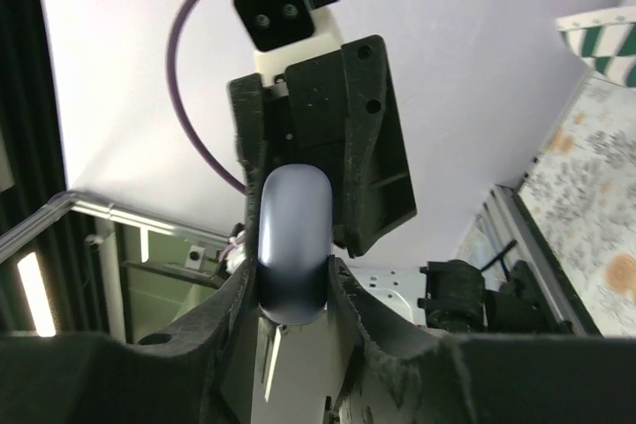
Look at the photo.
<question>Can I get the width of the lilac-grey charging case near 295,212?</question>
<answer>2.7 cm</answer>
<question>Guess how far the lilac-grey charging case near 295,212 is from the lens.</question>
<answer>13.8 cm</answer>
